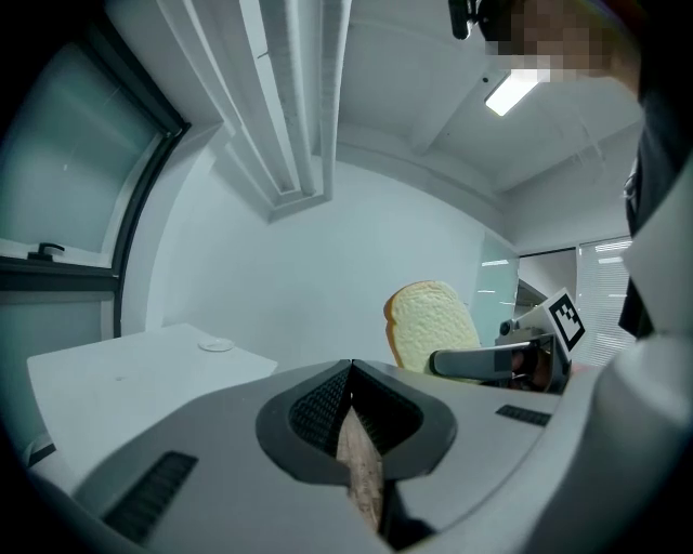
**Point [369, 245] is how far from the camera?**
152 centimeters.

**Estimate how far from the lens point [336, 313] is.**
143 centimeters.

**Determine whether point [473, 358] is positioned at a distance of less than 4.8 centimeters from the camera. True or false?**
False.

